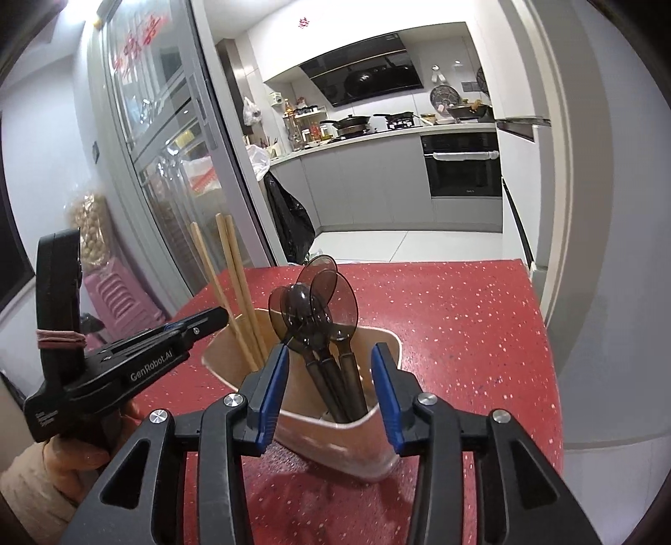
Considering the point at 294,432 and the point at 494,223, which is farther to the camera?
the point at 494,223

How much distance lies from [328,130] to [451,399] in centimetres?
243.9

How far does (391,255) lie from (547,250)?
1.344m

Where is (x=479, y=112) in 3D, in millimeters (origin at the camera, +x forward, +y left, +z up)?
(1193, -994, 1140)

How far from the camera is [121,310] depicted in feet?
3.666

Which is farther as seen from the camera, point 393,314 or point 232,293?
point 232,293

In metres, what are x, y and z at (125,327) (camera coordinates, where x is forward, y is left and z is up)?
(1.133, 1.165, -0.235)

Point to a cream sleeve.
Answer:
(30, 489)

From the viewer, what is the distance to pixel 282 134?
211.4 cm

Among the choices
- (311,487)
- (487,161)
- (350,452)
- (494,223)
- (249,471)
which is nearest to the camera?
(350,452)

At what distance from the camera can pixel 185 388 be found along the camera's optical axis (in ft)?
1.121

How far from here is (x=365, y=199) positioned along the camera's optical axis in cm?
196.5

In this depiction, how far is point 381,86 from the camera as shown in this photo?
5.523 ft

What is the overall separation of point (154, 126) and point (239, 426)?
3.066 feet

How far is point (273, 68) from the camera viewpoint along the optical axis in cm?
164.2

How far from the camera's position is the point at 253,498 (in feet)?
0.604

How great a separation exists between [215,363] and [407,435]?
17.8cm

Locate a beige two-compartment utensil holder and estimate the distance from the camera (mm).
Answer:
(390,335), 162 mm

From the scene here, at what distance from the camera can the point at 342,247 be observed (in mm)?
1999
